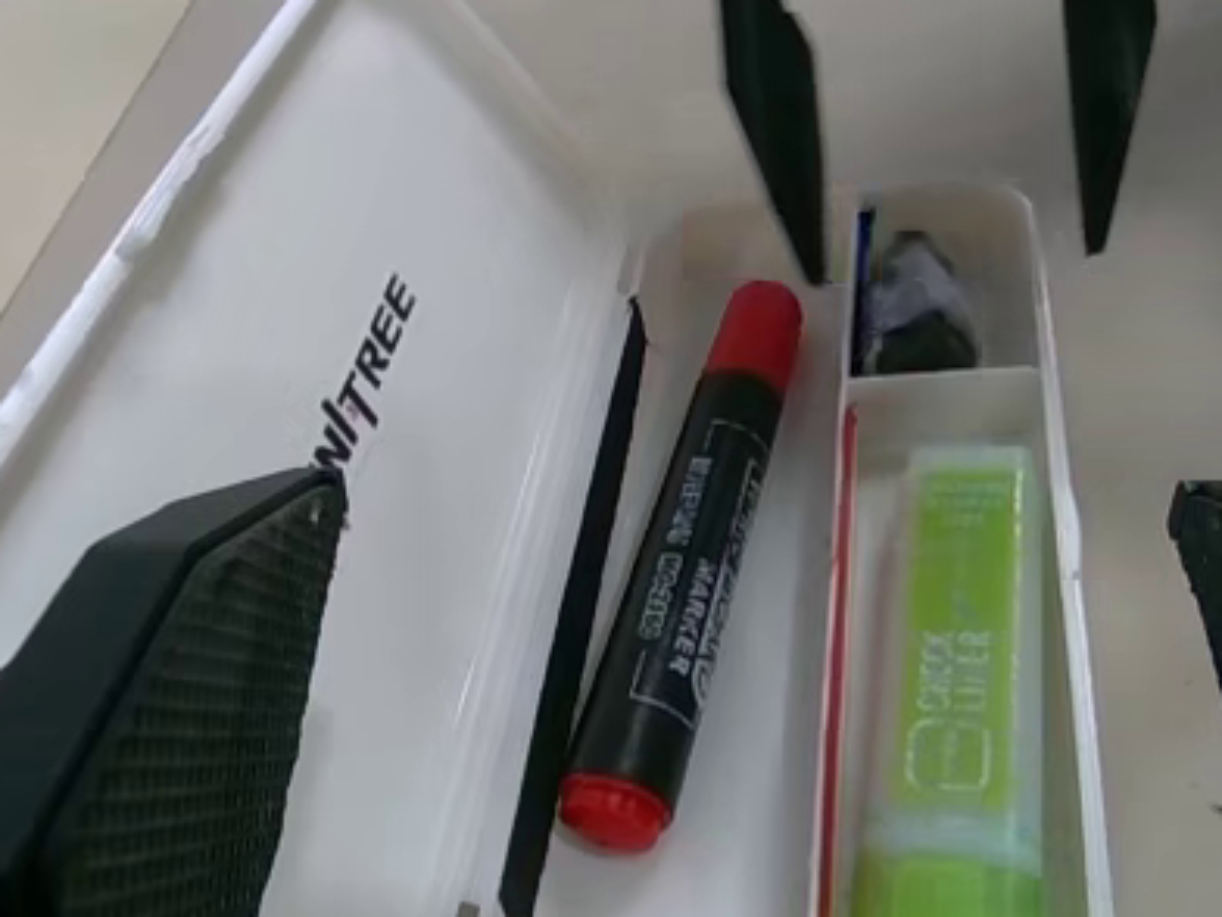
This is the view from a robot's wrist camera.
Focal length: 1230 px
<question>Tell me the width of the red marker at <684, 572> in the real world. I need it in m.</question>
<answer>0.018 m</answer>
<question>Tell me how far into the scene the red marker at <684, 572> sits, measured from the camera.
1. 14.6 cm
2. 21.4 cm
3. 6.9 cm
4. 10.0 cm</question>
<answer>2</answer>
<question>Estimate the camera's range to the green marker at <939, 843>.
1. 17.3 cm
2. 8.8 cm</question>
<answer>1</answer>
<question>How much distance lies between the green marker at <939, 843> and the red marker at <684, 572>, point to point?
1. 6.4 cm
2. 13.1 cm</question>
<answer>1</answer>
